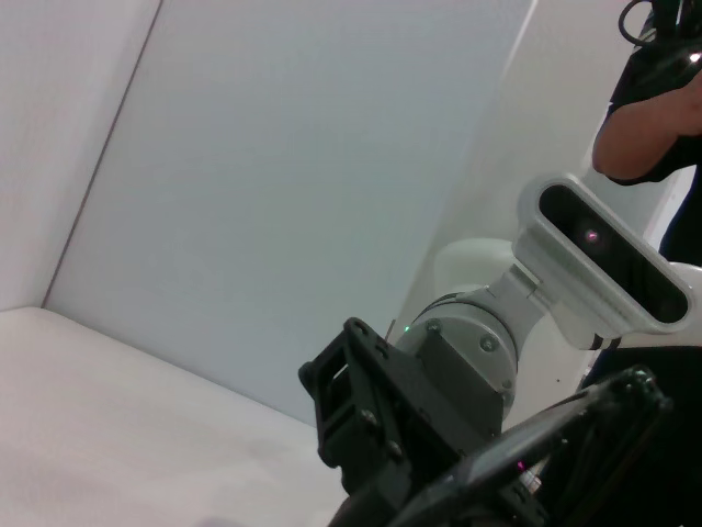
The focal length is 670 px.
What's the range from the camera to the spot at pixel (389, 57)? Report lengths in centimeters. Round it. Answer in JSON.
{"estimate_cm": 75}

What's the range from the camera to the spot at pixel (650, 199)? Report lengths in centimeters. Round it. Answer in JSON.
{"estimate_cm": 173}

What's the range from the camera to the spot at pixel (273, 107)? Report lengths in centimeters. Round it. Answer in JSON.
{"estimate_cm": 77}

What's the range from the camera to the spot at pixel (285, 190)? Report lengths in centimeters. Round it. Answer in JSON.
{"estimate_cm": 77}

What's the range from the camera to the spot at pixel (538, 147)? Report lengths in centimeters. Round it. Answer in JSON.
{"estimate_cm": 153}

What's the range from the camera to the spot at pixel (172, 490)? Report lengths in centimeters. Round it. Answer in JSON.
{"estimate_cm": 51}

